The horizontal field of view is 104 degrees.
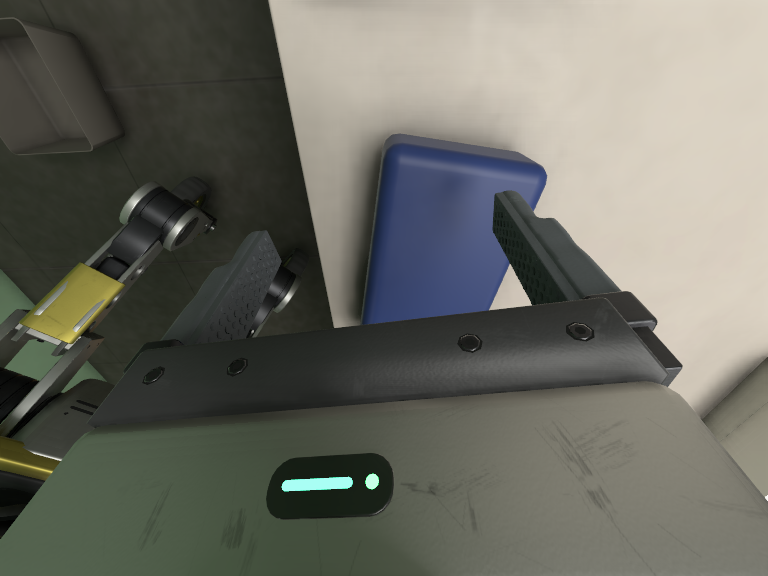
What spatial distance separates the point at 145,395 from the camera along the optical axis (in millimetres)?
64

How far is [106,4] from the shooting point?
28.34 inches

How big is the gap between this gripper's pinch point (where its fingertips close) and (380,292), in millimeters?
77

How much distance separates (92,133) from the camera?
0.769 metres

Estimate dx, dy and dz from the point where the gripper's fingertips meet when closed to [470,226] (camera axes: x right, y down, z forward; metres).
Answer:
(0.057, -0.010, 0.039)

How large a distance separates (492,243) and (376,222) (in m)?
0.077

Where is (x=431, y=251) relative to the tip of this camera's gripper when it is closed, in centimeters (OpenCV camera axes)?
(3.4, 0.5, 5.0)

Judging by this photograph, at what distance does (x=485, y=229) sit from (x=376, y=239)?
0.231ft

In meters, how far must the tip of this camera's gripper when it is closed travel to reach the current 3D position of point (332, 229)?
0.104

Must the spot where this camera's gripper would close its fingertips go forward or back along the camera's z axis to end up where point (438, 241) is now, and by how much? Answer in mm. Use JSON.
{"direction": "forward", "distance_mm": 45}

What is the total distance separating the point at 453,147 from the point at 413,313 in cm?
11.8

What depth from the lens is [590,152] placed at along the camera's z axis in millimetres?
210

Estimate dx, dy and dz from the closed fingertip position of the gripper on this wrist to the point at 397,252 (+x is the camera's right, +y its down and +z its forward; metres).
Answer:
(0.012, 0.005, 0.050)

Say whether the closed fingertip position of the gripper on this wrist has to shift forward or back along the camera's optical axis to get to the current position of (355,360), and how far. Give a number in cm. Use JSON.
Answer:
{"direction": "back", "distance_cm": 8.8}

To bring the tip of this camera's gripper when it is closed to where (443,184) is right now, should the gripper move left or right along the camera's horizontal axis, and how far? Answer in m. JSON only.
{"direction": "right", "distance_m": 0.037}

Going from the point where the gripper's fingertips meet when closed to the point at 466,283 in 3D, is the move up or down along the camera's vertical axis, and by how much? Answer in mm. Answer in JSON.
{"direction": "down", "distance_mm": 26}

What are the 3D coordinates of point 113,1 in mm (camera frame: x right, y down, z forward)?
(-649, -688, 717)

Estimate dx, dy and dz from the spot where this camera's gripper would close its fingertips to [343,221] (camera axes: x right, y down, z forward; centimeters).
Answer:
(-3.0, -2.4, 9.0)

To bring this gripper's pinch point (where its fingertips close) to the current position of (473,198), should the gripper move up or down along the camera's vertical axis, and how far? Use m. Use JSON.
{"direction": "up", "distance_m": 0.024}

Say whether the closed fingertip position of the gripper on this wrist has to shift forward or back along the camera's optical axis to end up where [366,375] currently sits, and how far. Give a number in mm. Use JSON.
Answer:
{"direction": "back", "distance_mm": 91}
